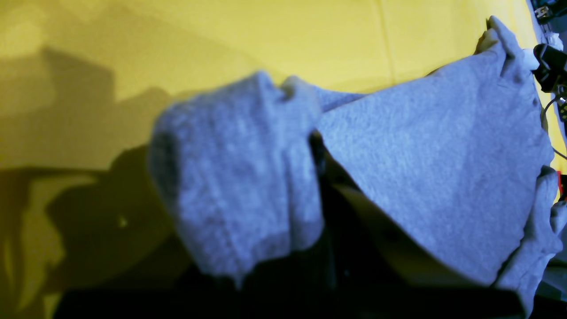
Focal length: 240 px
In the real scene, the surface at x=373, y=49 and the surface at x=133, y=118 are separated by 18.1 centimeters, point to point.
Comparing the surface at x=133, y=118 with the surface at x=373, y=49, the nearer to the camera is the surface at x=133, y=118.
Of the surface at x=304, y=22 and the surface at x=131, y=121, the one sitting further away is the surface at x=304, y=22.
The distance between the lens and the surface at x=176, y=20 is 11.1 centimeters.
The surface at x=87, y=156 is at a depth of 9.2 centimeters.
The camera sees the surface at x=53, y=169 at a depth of 8.6 centimeters.
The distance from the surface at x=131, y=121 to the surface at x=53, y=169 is 3.1 centimeters.
